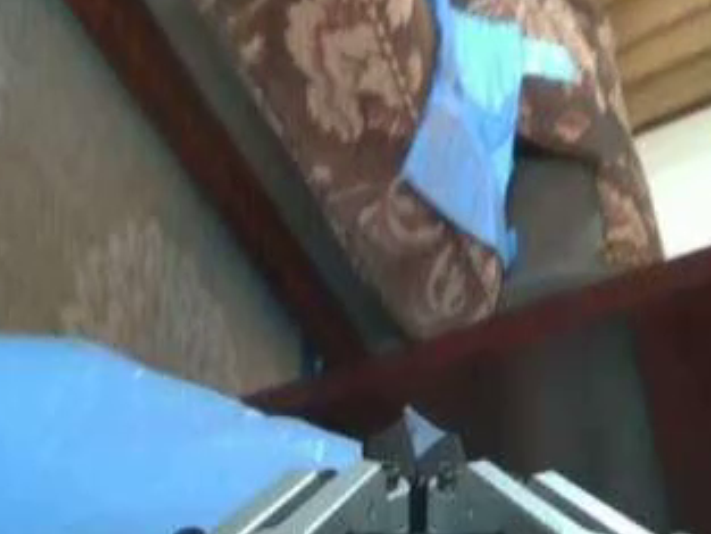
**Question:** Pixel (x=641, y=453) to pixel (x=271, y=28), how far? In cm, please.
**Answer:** 52.7 cm.

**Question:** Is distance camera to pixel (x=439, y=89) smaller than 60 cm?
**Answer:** No.

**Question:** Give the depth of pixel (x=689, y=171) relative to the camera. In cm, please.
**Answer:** 272.6 cm.

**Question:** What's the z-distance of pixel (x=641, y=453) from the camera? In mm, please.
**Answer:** 672 mm.

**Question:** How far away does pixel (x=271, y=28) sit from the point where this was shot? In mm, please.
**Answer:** 863 mm.

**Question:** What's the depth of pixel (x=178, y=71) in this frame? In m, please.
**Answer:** 1.001 m.

